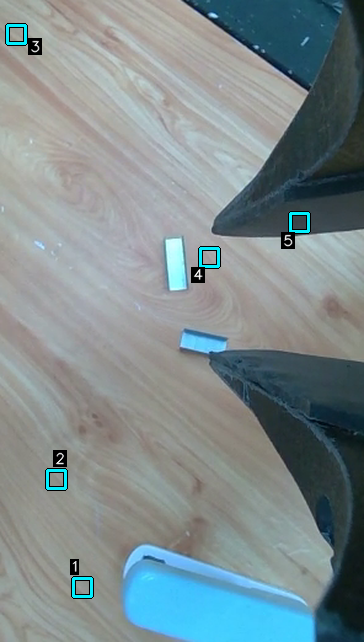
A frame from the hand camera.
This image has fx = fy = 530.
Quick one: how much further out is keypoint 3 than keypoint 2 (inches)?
2.3 inches.
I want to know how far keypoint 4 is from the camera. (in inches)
13.9 inches.
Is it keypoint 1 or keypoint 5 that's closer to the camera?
Keypoint 5.
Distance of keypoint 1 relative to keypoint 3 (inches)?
15.1 inches.
